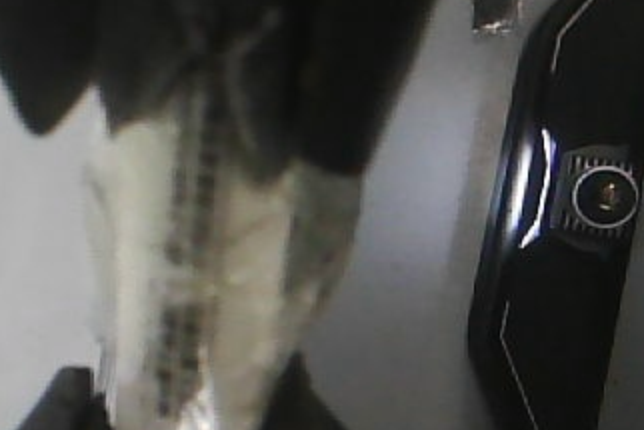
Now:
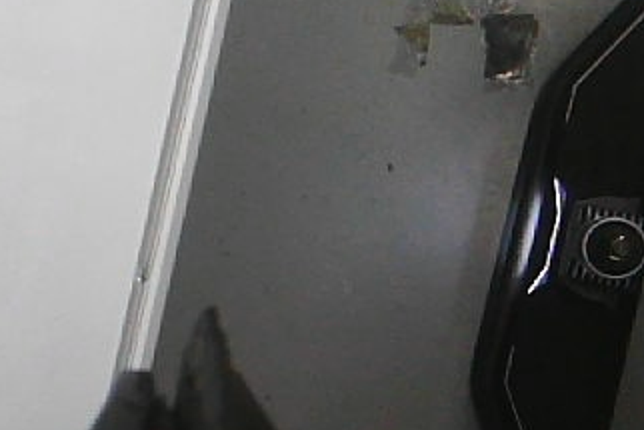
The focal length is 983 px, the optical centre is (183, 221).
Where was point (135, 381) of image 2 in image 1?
on the gripper
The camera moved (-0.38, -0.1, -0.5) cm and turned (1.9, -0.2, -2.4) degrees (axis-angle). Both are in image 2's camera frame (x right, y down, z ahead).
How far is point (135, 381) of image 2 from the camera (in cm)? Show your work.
In image 1: it moves with the camera, so can't triangulate
Depth ≈ 10.9 cm
